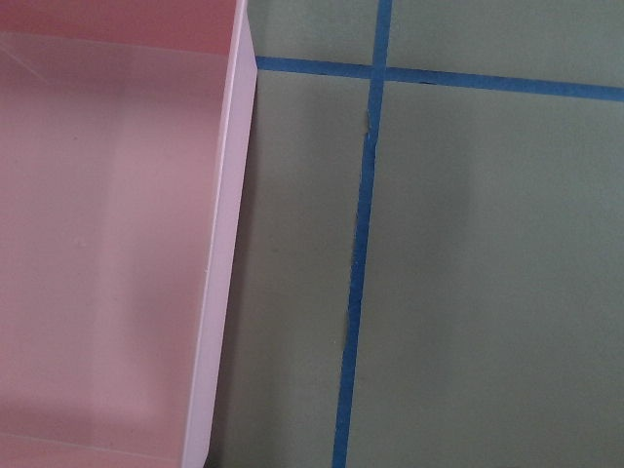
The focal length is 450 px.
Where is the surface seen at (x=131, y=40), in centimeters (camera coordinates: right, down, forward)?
(-13.6, -14.3, 33.6)

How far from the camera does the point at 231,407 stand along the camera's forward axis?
0.34 m

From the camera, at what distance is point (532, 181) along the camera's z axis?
13.09 inches

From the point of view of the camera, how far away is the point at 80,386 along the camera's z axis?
339 mm

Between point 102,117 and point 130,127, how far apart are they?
0.02 metres

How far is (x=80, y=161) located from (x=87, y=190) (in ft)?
0.07

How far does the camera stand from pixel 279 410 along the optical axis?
336 mm

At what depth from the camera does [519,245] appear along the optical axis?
0.33m

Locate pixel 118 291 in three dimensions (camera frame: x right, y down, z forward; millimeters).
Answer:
(-147, 44, 340)

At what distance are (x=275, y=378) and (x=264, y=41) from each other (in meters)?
0.25

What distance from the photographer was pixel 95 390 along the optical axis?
1.111 feet

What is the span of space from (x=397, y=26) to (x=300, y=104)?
0.09m

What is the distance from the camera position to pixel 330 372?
33.5 centimetres

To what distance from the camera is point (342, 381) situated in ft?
1.10

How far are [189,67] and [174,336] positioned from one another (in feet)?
0.67

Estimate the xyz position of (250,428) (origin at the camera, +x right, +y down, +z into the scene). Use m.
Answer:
(-0.047, 0.146, 0.336)

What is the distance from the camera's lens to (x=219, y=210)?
0.24m

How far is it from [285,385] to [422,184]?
181 mm
